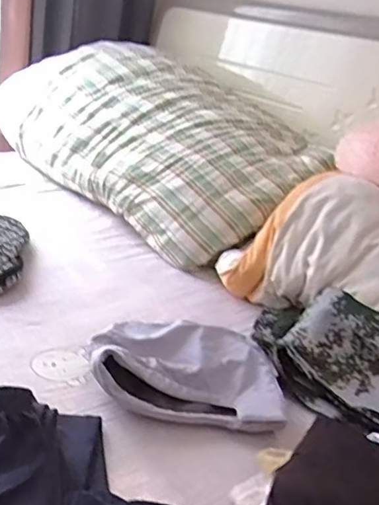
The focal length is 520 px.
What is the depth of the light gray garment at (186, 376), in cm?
87.7
